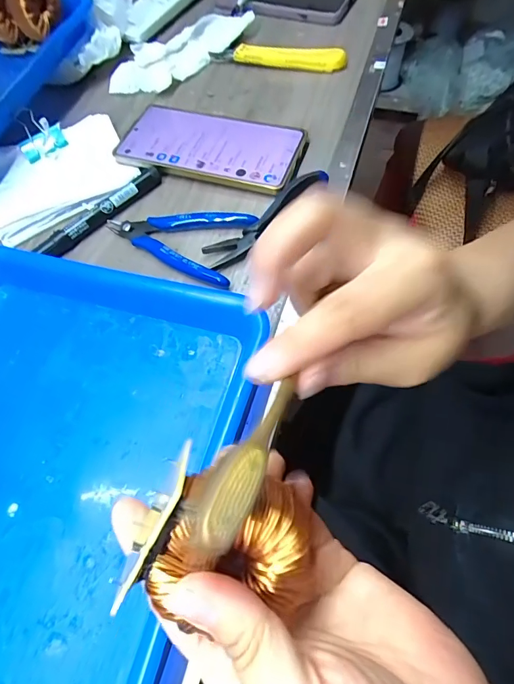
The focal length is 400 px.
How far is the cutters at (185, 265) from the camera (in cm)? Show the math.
Edge pixels: (106, 225), (225, 277)
Real size parallel to the image plane ≈ 10.5 cm
Apparent size = √((225 - 106)² + (277 - 225)²) = 130 px
Distance = focal length × real size / apparent size = 400 × 10.5 / 130 = 32.3 cm
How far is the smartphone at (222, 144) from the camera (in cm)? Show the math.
Edge pixels: (124, 135), (297, 165)
Real size parallel to the image plane ≈ 15.8 cm
Apparent size = √((297 - 124)² + (165 - 135)²) = 176 px
Distance = focal length × real size / apparent size = 400 × 15.8 / 176 = 35.9 cm
